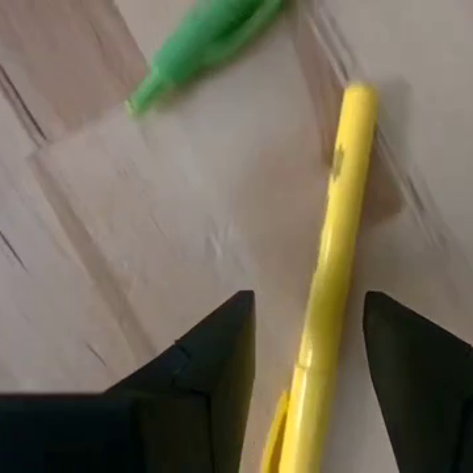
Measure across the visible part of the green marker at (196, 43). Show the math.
True span ≈ 1.4 cm
Edge pixels: (178, 24), (216, 64)
Apparent span = √((216 − 178)² + (64 − 24)²) = 55 px
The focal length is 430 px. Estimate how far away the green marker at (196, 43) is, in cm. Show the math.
Distance from the camera = focal length × true span / apparent span = 430 × 1.4 / 55 = 10.9 cm
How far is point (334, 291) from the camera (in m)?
0.113
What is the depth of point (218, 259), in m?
0.121
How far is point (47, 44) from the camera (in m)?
0.119
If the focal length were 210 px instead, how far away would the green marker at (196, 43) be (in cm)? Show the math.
Distance from the camera = focal length × true span / apparent span = 210 × 1.4 / 55 = 5.3 cm
